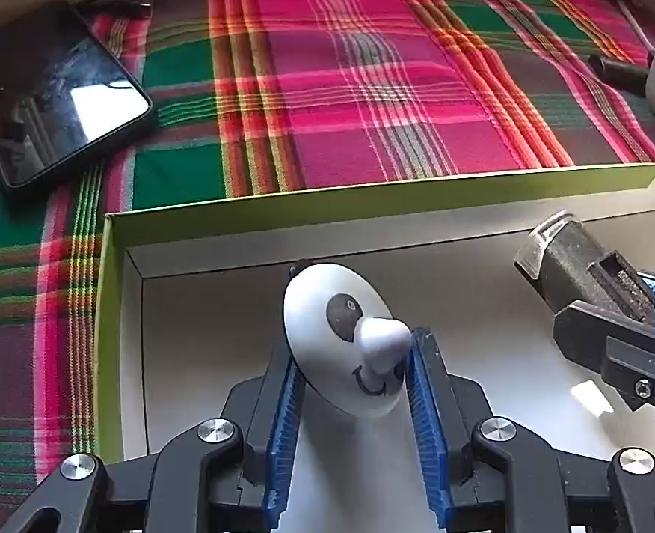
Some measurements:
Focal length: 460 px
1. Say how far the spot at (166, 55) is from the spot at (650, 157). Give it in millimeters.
270 mm
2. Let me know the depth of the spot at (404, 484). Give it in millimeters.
121 mm
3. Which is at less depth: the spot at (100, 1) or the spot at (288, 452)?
the spot at (288, 452)
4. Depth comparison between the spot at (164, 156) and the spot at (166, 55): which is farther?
the spot at (166, 55)
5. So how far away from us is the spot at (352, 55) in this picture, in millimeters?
218 mm
